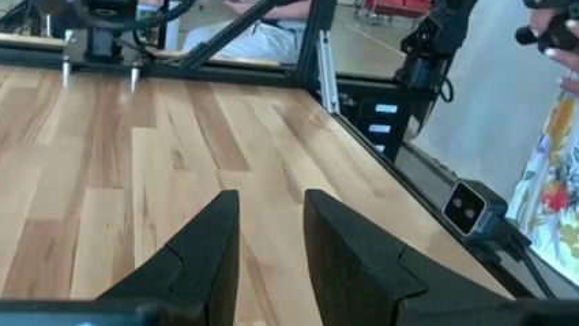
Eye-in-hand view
Question: The spot at (485, 295) or the spot at (116, 45): which one is nearer the camera?
Answer: It's the spot at (485, 295).

Question: closer one? the spot at (551, 199) / the spot at (188, 83)
Answer: The spot at (188, 83), I think.

Question: Find the depth of the spot at (112, 254). Roughly is fine.
Answer: Close to 34cm.

Question: Distance of the spot at (346, 202) from the lens? Roughly is fine.
Answer: It's roughly 49cm from the lens.

Question: Report the depth value at the spot at (60, 119). Roughly is fine.
Answer: I'd say 52cm.

